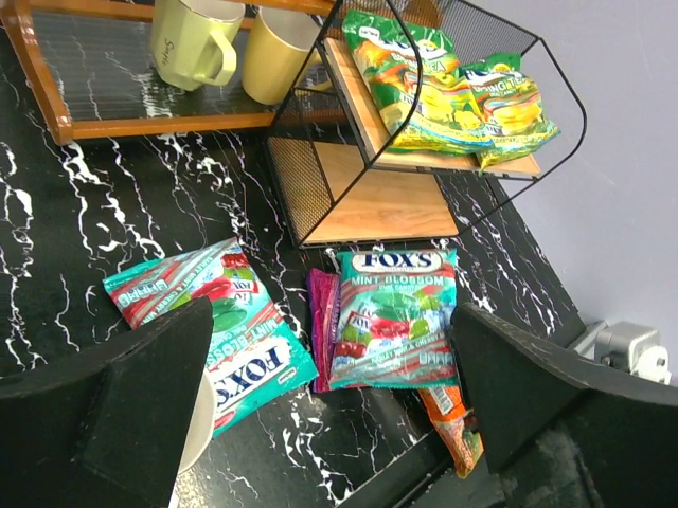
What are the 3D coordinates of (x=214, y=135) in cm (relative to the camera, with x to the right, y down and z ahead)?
(-15.3, -14.8, 50.0)

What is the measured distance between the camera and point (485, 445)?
0.12 m

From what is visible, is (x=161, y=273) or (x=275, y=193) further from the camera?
(x=275, y=193)

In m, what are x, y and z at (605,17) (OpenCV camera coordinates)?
(0.436, -0.396, 0.672)

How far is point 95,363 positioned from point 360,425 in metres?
0.39

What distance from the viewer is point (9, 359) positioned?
1.002 ft

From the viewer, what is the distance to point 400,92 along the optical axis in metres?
0.38

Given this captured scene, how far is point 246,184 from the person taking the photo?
492 millimetres

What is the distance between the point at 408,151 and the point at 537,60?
1.803ft

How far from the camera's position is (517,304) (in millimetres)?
671

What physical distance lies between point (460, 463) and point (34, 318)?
0.44 metres

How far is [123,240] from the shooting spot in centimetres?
38.8

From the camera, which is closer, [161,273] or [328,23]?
[161,273]

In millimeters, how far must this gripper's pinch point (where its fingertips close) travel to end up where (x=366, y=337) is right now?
275

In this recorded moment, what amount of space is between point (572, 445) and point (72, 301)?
14.89 inches

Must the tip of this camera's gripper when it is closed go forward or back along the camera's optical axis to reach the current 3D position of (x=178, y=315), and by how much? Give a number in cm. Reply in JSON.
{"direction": "back", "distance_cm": 2.8}

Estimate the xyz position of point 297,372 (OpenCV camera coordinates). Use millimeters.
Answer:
(-42, 112, 403)

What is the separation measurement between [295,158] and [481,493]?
0.46 meters

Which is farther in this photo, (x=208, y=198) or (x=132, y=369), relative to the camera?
(x=208, y=198)

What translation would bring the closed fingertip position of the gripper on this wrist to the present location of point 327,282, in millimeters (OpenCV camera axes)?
(-12, 8, 310)

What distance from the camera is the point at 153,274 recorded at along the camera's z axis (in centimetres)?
37.0

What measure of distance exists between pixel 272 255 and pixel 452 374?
0.23 metres

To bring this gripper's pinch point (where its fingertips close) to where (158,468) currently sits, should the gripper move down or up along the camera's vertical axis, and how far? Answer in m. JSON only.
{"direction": "down", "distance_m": 0.035}

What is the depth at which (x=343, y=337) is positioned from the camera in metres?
0.42

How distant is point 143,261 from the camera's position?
38.8cm

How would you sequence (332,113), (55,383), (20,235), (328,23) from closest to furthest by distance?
(55,383) → (20,235) → (328,23) → (332,113)

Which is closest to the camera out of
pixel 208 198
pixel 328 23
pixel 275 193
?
pixel 328 23
